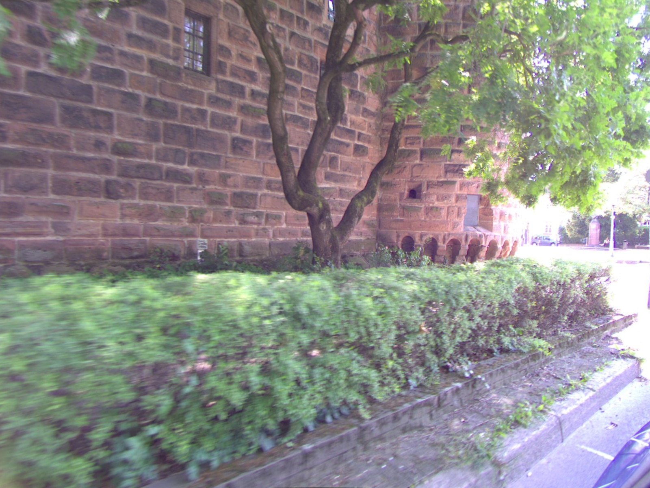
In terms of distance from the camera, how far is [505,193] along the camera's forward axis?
10.8m

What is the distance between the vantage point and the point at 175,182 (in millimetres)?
8493

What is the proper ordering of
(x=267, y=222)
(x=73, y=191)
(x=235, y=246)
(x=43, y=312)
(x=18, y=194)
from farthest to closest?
(x=267, y=222)
(x=235, y=246)
(x=73, y=191)
(x=18, y=194)
(x=43, y=312)

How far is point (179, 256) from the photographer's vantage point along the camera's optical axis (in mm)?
8608

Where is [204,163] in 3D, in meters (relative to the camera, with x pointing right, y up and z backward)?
(-2.69, 1.72, -8.90)

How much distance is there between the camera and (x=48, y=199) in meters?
7.04

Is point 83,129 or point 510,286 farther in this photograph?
point 83,129

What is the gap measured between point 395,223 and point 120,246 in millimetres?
7902

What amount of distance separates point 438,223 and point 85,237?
940 centimetres

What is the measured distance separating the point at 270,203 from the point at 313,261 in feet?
6.98

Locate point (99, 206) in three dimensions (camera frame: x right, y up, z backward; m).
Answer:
(-4.25, 0.67, -7.53)

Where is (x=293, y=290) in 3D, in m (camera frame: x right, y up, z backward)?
(-0.60, -0.87, -7.87)

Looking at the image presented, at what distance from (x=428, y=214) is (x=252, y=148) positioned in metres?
5.84

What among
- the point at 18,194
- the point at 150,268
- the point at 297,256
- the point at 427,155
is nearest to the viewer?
the point at 18,194

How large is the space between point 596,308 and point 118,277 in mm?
7863

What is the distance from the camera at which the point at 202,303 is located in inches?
256

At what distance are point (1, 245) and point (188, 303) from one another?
10.8 feet

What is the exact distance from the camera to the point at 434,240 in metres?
12.9

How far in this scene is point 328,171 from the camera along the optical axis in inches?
445

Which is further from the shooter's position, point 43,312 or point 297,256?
point 297,256

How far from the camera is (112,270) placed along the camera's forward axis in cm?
748

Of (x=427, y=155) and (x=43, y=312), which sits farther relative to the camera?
(x=427, y=155)

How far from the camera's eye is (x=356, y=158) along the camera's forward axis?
12.1 metres
